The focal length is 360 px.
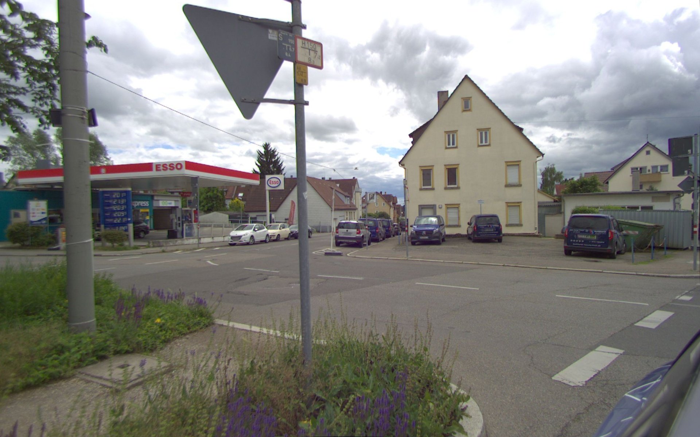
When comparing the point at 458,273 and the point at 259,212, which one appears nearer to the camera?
the point at 458,273

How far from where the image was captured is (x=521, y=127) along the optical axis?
31.2 meters

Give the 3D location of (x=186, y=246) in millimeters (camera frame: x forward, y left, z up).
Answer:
(21365, 9384, -1848)

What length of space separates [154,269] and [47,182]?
26.9 meters

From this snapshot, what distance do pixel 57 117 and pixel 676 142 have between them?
16.2 meters

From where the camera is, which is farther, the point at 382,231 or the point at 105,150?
the point at 105,150

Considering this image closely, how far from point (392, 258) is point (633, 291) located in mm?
8174

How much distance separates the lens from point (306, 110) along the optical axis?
2.77 m

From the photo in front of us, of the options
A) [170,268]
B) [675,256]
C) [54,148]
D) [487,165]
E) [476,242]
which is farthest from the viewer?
[54,148]

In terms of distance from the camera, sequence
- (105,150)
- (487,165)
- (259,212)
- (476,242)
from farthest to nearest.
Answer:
1. (259,212)
2. (105,150)
3. (487,165)
4. (476,242)

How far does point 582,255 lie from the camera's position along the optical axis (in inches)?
568

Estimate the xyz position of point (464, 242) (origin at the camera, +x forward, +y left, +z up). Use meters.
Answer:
(21.63, -7.13, -1.61)

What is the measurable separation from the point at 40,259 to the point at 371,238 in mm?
17608

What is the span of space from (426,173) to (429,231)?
40.8 feet

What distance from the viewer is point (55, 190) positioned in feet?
100

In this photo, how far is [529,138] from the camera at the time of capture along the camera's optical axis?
27.7 metres

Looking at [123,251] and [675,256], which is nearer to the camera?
[675,256]

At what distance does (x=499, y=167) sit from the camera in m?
28.3

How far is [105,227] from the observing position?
20.1m

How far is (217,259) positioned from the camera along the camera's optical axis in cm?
1388

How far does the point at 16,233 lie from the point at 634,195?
4408 centimetres

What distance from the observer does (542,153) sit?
27.7 m

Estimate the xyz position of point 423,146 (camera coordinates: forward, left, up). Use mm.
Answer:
(29598, -6382, 5354)
